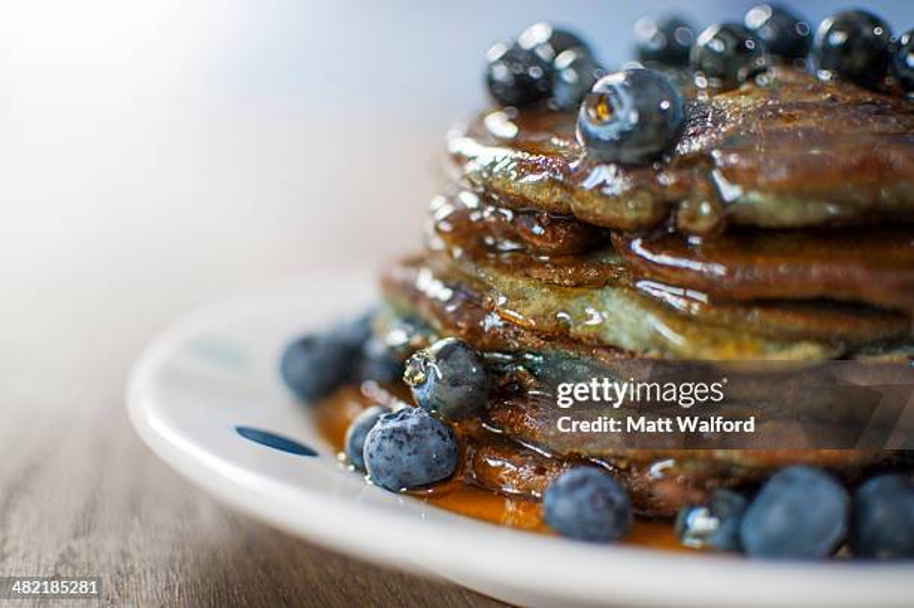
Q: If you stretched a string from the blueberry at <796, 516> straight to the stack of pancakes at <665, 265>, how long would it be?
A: My estimate is 0.042 metres.
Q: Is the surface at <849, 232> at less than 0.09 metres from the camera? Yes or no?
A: No.
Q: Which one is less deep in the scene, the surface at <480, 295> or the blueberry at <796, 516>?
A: The blueberry at <796, 516> is closer.
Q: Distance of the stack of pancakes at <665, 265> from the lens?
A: Around 0.218 metres.
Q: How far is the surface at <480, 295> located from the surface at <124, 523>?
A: About 0.071 metres.
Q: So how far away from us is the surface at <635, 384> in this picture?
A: I'd say 0.228 metres.
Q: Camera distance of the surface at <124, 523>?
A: Roughly 0.249 metres from the viewpoint.
